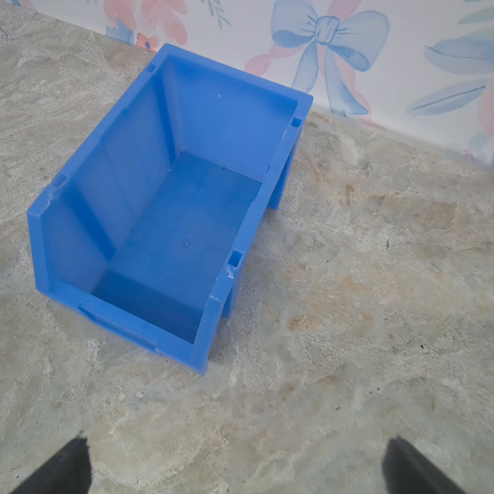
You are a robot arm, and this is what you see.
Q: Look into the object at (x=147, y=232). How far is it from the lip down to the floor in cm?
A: 11 cm
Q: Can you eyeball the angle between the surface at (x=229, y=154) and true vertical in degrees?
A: 3 deg
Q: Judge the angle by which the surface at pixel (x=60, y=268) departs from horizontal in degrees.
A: 89 deg
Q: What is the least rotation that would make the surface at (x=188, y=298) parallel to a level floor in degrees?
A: 1 deg
